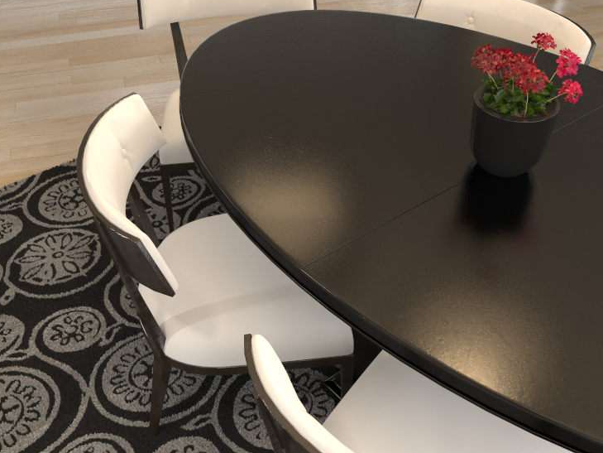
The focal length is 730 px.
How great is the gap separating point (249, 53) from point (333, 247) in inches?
35.9

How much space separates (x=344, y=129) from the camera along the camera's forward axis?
186cm

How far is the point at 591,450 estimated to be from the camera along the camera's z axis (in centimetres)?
116

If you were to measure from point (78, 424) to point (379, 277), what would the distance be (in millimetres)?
1106

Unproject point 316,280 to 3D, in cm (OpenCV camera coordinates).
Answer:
(3, 11, 143)

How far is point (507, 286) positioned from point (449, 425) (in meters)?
0.35

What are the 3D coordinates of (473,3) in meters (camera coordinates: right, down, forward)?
(0.57, -0.74, 2.48)

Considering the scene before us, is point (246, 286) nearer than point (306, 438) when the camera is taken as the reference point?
No

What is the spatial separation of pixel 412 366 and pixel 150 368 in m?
1.14

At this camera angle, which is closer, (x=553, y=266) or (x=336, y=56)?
(x=553, y=266)

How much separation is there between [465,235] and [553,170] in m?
0.34

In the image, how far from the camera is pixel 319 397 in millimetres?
2134

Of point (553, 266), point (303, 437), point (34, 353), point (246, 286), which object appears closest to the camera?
point (303, 437)

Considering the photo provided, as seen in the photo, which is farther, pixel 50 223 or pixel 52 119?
pixel 52 119

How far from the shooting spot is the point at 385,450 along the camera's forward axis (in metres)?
1.50

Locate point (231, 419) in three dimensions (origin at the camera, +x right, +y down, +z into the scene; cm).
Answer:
(-20, 56, 208)

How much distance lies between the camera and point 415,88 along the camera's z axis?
80.0 inches

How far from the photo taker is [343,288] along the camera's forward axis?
1409mm

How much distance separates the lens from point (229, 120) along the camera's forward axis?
6.23 feet

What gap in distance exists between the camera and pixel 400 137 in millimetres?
1833

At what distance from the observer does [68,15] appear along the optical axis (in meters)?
4.31

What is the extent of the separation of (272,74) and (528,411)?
125cm

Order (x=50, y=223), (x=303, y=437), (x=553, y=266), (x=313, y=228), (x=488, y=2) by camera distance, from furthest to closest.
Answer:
1. (x=50, y=223)
2. (x=488, y=2)
3. (x=313, y=228)
4. (x=553, y=266)
5. (x=303, y=437)
